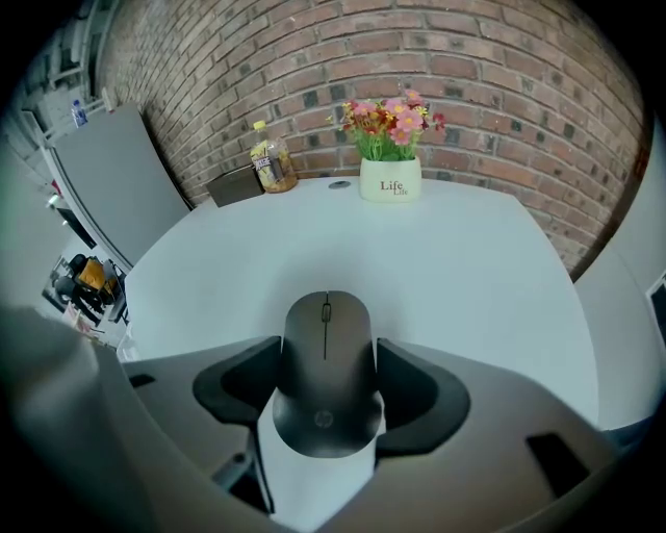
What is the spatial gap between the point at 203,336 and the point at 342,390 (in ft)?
0.632

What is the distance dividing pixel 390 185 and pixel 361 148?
9.8 cm

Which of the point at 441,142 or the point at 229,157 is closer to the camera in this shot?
the point at 441,142

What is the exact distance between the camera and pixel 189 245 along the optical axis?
13.51 inches

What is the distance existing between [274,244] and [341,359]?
225 mm

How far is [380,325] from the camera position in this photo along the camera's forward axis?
140mm

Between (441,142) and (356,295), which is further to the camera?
(441,142)

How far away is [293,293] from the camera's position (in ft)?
0.599

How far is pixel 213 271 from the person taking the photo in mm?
241

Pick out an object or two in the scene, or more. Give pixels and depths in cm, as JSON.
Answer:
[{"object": "flower pot", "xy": [390, 177], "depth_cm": 25.0}]

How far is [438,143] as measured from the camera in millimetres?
296

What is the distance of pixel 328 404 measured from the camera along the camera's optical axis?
0.063 metres

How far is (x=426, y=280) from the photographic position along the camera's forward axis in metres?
0.163

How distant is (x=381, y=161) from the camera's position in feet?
0.788

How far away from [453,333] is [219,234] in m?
0.467

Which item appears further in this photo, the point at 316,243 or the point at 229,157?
the point at 229,157

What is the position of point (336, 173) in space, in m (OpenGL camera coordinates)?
(0.015, 0.286, -0.462)

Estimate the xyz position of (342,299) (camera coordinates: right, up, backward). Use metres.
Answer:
(0.007, -0.024, -0.102)
